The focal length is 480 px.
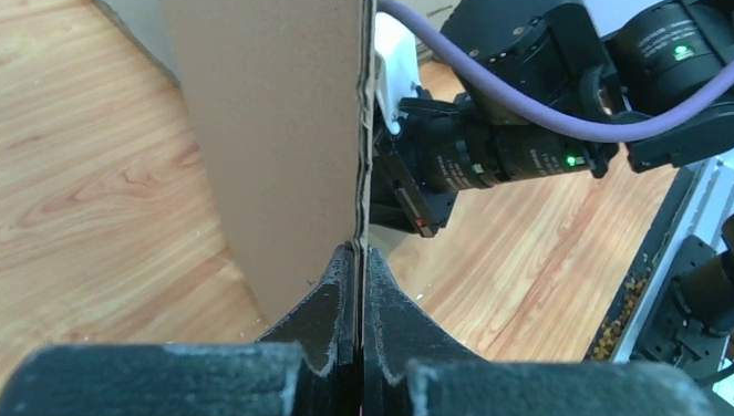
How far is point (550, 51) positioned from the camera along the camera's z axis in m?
0.224

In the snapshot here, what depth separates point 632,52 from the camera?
24.7cm

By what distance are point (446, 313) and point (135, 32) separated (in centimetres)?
39.0

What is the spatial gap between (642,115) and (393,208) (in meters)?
0.179

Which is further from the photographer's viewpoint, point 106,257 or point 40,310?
point 106,257

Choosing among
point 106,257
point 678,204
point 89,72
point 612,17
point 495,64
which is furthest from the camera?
point 612,17

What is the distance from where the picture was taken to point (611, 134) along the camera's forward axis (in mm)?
225

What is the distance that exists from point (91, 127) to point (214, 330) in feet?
0.685

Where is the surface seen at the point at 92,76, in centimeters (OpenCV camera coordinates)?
(-25.1, -12.0, 43.1)

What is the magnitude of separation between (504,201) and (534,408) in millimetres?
484

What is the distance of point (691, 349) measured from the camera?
0.443 meters

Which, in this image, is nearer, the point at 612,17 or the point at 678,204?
the point at 678,204

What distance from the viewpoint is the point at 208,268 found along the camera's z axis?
358 millimetres

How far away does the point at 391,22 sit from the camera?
0.948ft

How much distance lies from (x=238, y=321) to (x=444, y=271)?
18.1cm

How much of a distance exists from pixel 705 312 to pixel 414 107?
36.8 centimetres

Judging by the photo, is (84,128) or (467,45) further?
(84,128)

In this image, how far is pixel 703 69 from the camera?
0.222 m

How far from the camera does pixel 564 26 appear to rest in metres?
0.216

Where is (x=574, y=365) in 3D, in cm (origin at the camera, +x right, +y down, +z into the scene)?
(1.5, 1.1, 3.4)

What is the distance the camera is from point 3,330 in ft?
0.965

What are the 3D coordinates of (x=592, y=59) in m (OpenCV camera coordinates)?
(0.108, -0.071, 0.227)

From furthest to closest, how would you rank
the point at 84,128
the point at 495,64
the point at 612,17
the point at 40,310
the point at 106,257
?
1. the point at 612,17
2. the point at 84,128
3. the point at 106,257
4. the point at 40,310
5. the point at 495,64
